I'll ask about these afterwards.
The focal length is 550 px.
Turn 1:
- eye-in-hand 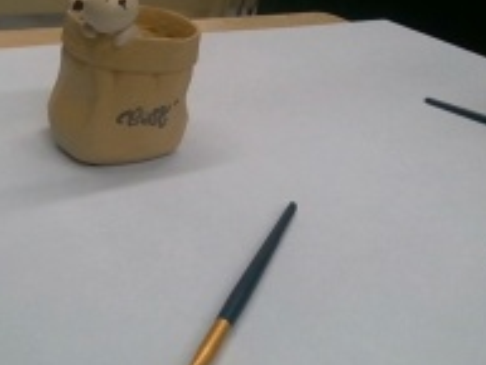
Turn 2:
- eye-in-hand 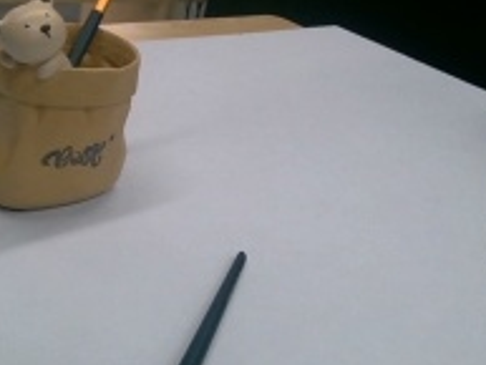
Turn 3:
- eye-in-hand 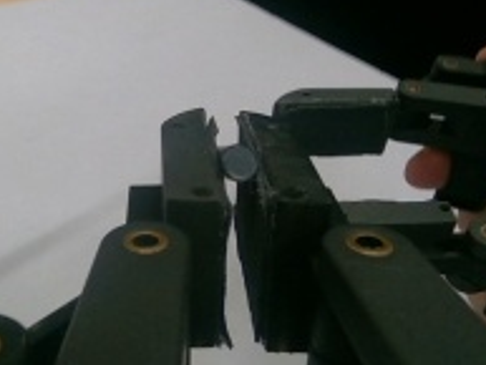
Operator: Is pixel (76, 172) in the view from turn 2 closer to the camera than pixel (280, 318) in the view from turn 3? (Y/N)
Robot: N
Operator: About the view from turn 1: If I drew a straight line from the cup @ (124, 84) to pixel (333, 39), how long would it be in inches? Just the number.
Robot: 16.3
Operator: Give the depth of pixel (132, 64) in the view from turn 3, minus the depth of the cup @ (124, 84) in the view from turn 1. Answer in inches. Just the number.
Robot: 4.8
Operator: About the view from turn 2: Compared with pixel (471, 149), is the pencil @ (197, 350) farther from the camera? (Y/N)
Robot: N
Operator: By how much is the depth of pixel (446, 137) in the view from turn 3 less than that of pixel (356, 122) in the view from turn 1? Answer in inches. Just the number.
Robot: 10.3
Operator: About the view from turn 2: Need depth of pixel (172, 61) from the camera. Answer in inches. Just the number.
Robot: 19.4
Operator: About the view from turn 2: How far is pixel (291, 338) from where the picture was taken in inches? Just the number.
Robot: 9.6
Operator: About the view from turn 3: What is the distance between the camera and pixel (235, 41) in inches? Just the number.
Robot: 19.2
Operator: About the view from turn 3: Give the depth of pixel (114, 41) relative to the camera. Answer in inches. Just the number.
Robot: 16.6
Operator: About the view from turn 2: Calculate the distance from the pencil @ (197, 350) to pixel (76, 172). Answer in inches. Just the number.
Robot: 4.1
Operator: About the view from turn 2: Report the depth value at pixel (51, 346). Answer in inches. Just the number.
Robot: 8.0
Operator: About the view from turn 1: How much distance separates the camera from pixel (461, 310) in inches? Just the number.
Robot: 10.7
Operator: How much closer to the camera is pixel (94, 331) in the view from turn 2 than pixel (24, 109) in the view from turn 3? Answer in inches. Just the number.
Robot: 4.2
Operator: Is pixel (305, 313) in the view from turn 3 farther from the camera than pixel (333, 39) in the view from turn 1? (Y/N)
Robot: N
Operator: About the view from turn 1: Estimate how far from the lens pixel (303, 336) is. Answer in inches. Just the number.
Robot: 9.2
